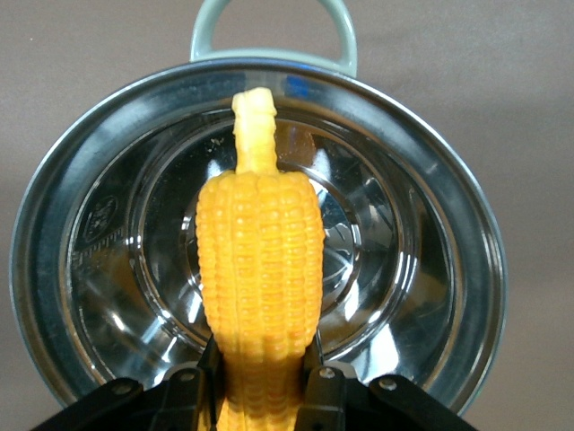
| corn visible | Yes |
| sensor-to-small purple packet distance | Not in this picture |
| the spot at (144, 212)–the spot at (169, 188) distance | 2.3 cm |
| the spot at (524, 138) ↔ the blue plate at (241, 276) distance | Not in view |
